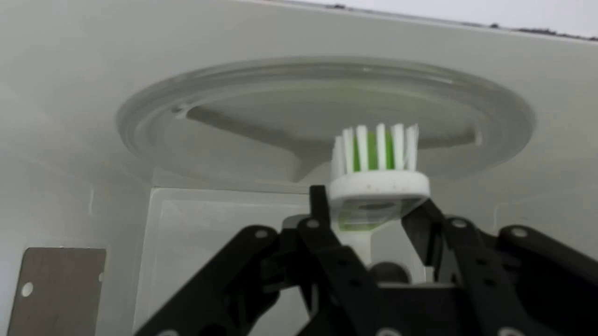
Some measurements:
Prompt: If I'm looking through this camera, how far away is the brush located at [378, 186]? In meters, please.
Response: 0.137 m

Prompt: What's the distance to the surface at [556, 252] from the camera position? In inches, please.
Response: 4.2 in

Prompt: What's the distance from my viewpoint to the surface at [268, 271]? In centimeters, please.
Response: 11.5 cm

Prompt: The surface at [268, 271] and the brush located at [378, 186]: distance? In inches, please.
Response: 2.1 in

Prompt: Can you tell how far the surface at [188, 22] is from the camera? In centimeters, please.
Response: 11.5 cm

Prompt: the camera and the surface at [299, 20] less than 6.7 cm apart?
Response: No

